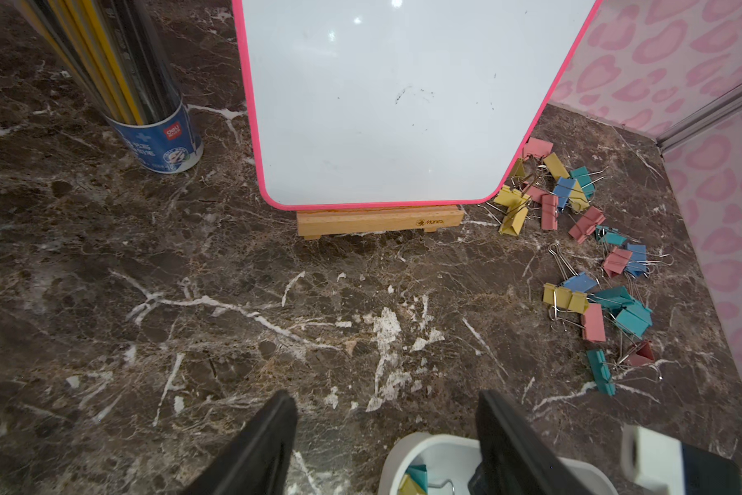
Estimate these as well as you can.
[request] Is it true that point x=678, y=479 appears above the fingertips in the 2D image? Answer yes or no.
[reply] no
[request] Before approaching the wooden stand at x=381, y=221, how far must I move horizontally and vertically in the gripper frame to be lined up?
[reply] left by 0.5 cm; down by 2.3 cm
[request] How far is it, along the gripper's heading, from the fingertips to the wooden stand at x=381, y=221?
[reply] ~21.2 cm
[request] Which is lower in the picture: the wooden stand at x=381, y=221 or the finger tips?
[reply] the finger tips
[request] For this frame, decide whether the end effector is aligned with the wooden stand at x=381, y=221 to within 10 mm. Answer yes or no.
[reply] no
